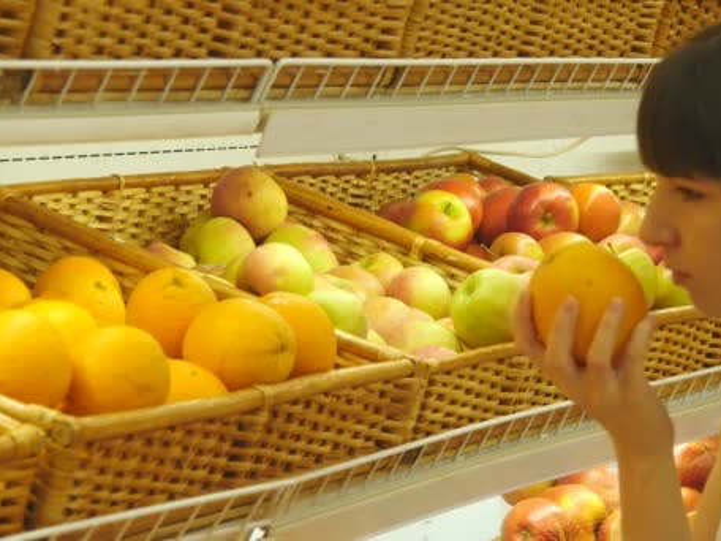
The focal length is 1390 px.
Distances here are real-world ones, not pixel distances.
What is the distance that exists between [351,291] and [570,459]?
38 cm

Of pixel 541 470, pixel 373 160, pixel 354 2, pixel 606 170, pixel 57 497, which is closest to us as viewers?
pixel 57 497

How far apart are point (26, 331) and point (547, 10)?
853 millimetres

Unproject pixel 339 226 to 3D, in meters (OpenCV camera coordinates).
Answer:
(-0.03, -0.07, 2.24)

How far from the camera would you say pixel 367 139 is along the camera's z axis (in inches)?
59.1

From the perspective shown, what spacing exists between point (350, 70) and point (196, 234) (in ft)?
2.15

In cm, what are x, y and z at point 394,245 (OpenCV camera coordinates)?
(5, -4, 218)

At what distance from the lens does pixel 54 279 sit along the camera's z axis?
158 cm

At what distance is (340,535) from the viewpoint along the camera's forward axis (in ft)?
4.90

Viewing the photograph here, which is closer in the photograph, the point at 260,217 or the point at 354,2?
the point at 354,2

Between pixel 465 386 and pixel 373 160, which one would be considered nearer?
pixel 465 386

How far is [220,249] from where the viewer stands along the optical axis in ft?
6.73

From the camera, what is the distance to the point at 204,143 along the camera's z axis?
8.16 ft

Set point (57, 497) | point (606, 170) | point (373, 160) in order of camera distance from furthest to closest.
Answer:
point (606, 170) → point (373, 160) → point (57, 497)

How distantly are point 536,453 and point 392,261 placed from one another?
0.45m

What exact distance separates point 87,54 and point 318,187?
1.18 meters

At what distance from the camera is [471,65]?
169 centimetres

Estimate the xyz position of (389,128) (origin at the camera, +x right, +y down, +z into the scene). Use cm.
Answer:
(3, -16, 153)

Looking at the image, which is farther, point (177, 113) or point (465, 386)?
point (465, 386)

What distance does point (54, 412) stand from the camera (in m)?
1.20

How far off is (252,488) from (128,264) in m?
0.43

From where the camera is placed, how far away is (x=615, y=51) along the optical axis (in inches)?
76.0

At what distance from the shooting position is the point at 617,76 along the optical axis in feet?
6.35
